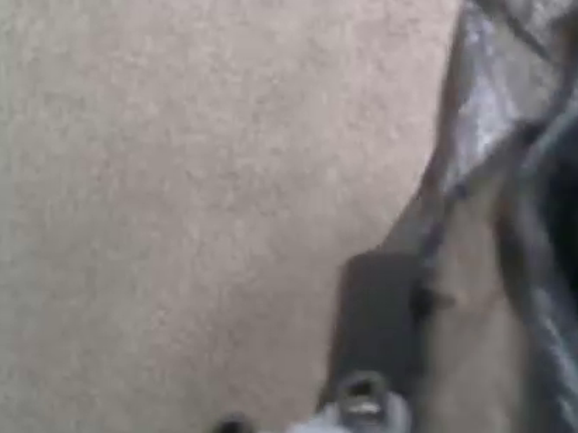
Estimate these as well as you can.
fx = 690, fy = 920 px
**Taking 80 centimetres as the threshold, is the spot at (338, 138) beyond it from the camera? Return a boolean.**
False

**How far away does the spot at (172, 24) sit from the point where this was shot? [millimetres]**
426 millimetres

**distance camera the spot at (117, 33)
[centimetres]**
42.9 centimetres

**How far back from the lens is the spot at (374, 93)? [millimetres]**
419 millimetres

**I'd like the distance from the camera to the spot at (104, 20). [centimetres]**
43.2 centimetres

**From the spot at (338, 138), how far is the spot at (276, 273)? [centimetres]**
7.0 centimetres

